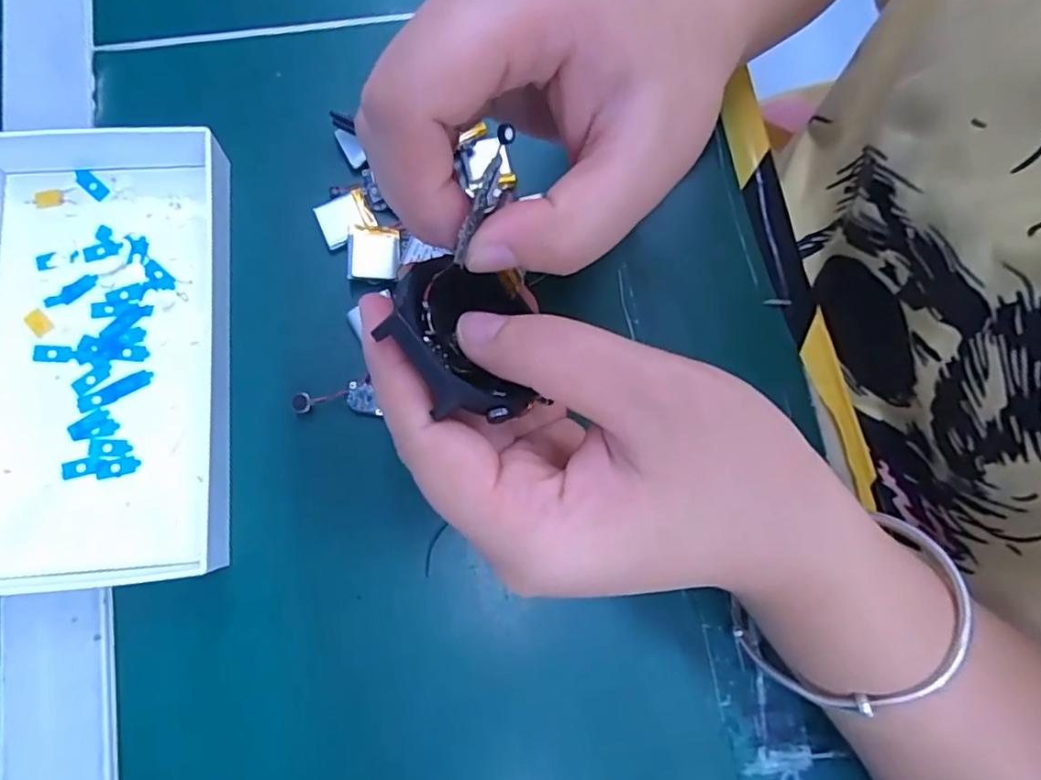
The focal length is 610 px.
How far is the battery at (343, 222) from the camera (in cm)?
26.3
